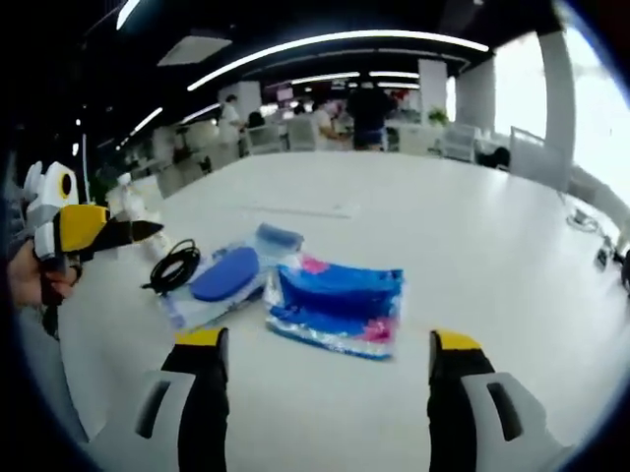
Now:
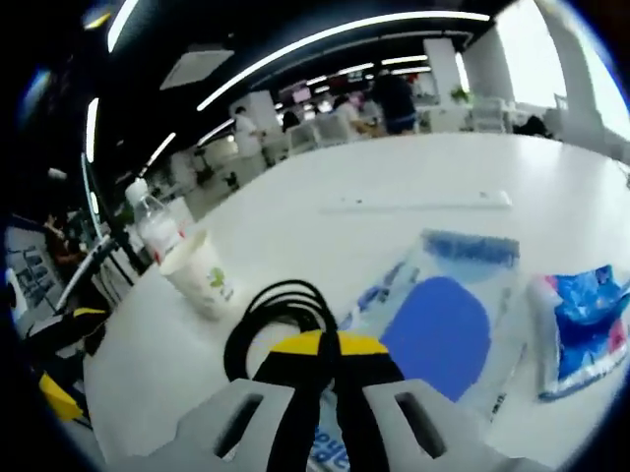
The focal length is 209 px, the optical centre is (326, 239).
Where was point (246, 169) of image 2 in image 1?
[220, 156]
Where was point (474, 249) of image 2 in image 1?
[276, 236]
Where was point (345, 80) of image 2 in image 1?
[328, 86]
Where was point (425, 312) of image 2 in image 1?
[232, 261]
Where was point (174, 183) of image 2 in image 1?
[152, 157]
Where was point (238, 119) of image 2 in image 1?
[225, 106]
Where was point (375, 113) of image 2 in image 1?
[349, 123]
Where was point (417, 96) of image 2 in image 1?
[402, 111]
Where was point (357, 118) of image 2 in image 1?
[329, 125]
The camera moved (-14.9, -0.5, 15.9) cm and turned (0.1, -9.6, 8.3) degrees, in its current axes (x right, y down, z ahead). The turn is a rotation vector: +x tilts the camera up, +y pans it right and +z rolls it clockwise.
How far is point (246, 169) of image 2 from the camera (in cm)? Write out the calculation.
Same point in image 1: (220, 156)
Lens distortion: too large to triangulate
Depth ≈ 371.0 cm
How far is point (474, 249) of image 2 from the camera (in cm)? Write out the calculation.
Same point in image 1: (276, 236)
Lens distortion: too large to triangulate
Depth ≈ 14.7 cm
